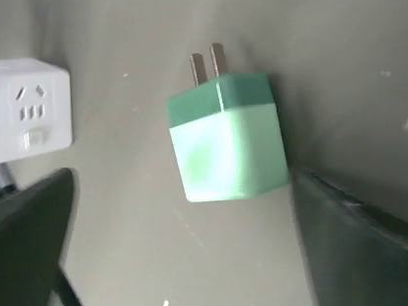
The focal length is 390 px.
est. distance pixel (26, 127) to the green plug located at (228, 135) ... 18 centimeters
camera range to the green plug located at (228, 135) ... 14 centimeters
pixel (76, 239) vs pixel (160, 105) farther ... pixel (76, 239)
estimated 3D distance, pixel (76, 239) to pixel (372, 141) ... 27 centimeters
nearer of pixel (107, 85) and pixel (402, 267) ... pixel (402, 267)
